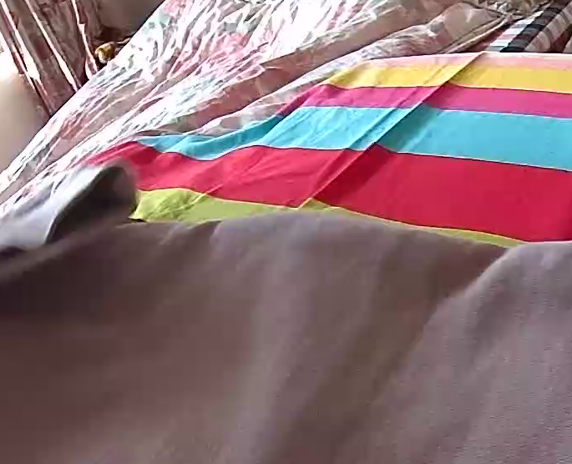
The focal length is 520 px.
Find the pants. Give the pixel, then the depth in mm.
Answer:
[484,431], 143 mm

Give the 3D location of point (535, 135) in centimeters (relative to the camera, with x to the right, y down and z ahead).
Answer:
(14.8, -6.6, 28.5)

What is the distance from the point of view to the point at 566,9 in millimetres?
1086

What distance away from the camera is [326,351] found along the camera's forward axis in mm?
184

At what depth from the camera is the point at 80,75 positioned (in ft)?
6.763

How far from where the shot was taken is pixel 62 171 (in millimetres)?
1235

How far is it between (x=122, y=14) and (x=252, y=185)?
2439 mm

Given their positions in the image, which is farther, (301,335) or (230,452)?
(301,335)

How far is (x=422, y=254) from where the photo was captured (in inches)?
7.93

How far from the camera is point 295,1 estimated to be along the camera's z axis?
4.601 ft

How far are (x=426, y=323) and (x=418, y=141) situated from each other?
17.6cm

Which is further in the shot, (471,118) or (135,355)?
(471,118)

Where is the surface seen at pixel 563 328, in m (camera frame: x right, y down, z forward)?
(0.094, 0.029, 0.155)

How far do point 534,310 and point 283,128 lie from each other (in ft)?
0.997

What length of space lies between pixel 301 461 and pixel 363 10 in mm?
1198

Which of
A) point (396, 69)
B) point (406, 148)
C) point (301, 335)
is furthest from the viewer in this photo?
point (396, 69)

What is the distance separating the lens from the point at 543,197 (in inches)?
9.31

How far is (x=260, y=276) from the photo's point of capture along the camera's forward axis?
0.225 meters
